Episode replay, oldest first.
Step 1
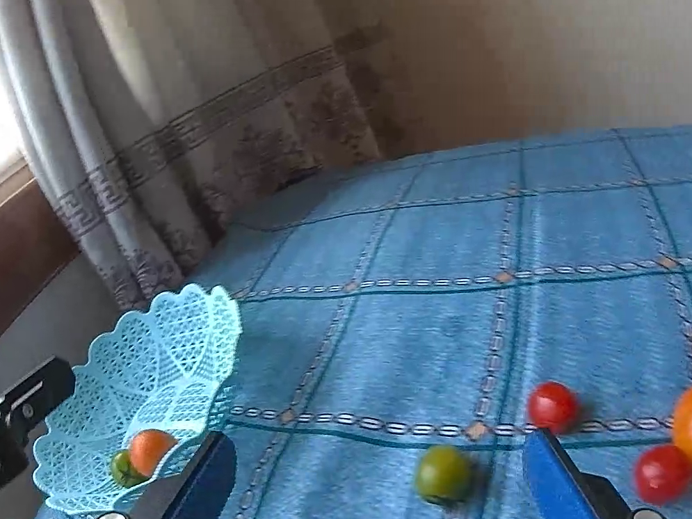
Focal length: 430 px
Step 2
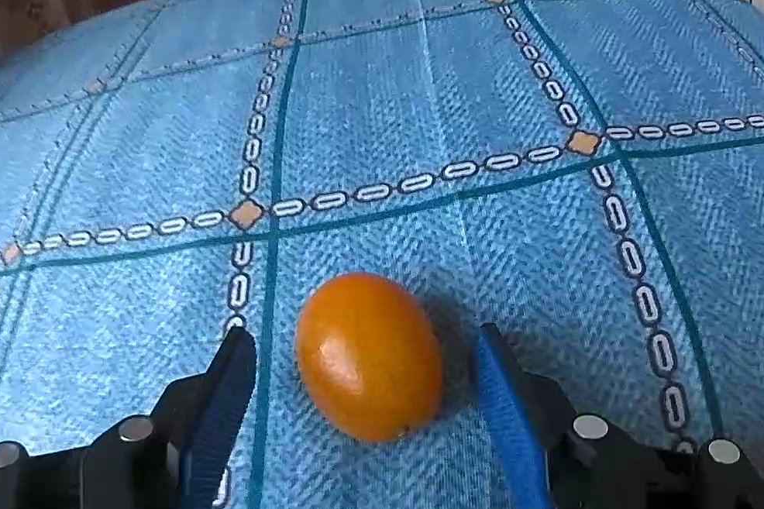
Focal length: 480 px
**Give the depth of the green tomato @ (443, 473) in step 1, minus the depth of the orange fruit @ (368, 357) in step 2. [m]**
0.089 meters

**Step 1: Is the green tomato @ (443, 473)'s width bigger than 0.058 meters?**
no

